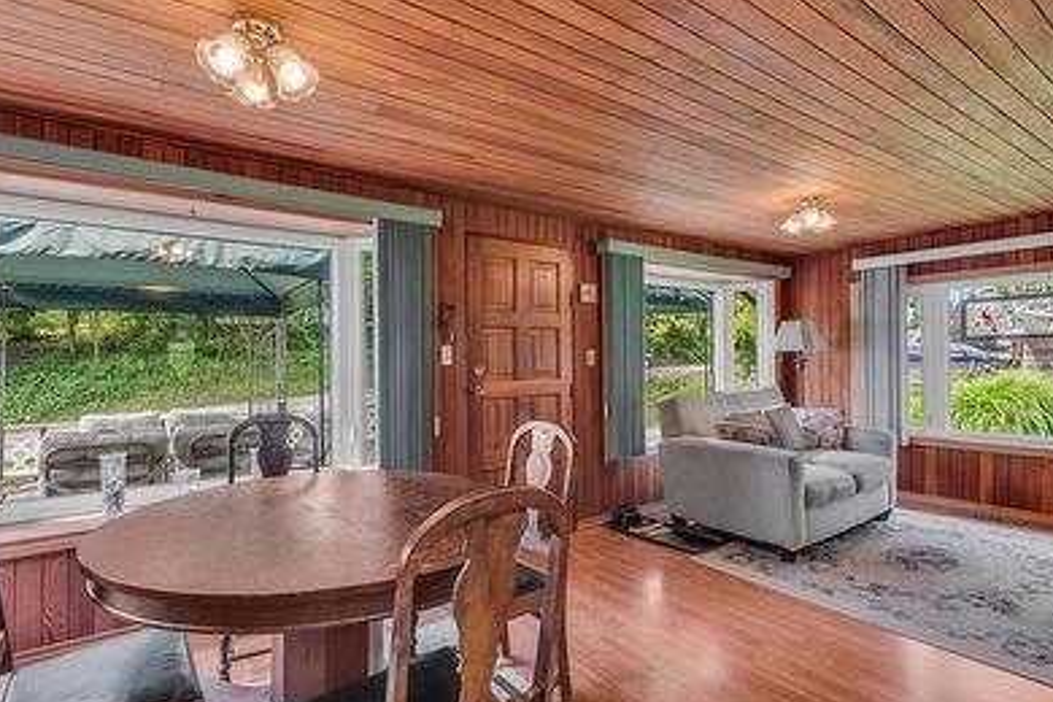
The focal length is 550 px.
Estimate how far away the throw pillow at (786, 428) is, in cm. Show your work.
Opposite edges: (780, 406), (797, 450)
True size ≈ 32.7 cm
Size in the image = √((797 − 780)² + (450 − 406)²) = 47 px
Distance = focal length × true size ÷ size in the image = 550 × 32.7 ÷ 47 = 382.7 cm
